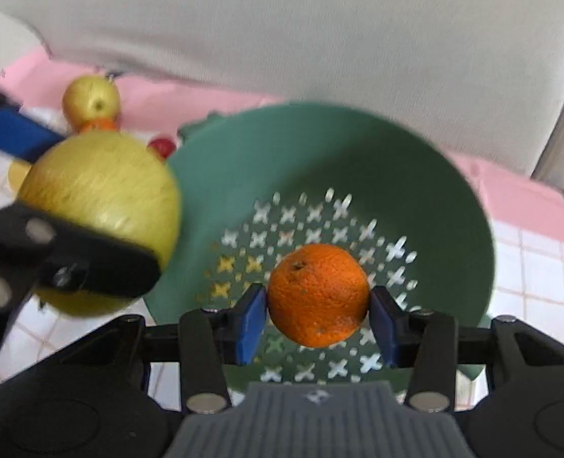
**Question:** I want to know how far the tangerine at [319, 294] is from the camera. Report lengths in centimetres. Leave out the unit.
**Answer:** 13.3

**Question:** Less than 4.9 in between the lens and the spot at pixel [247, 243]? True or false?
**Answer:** false

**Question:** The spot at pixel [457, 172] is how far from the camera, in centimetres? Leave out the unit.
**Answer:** 22.9

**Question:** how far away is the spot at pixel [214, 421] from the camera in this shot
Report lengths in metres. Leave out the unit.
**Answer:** 0.054

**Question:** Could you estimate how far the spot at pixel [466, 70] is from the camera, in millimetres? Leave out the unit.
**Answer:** 354

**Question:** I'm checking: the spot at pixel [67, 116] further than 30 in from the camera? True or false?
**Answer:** false

